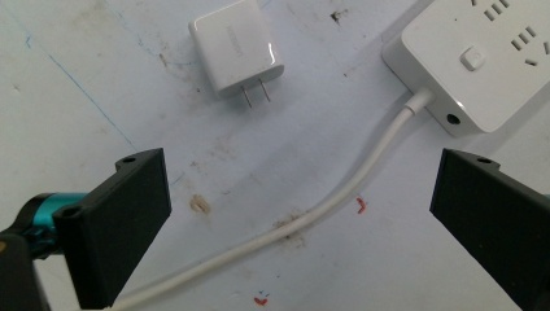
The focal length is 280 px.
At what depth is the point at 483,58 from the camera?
174 mm

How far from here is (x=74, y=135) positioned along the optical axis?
195 mm

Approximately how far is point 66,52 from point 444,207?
245 millimetres

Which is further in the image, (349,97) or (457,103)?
(349,97)

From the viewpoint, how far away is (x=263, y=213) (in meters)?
0.197

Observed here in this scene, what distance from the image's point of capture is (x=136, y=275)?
194 millimetres

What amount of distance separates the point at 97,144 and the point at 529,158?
0.309m

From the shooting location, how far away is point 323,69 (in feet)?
0.659

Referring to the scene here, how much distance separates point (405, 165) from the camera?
201 millimetres

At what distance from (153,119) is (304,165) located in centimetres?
11.0

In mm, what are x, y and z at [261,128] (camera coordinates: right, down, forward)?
(-10, -19, 199)

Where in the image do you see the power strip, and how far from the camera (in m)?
(484, 61), 0.174 m

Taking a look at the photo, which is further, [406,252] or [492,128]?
[406,252]

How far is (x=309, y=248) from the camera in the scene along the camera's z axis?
19.8 centimetres

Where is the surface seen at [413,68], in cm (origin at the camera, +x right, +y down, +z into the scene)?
(8.9, -5.7, 18.1)

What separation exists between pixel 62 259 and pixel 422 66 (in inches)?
10.73

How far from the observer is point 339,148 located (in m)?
0.200
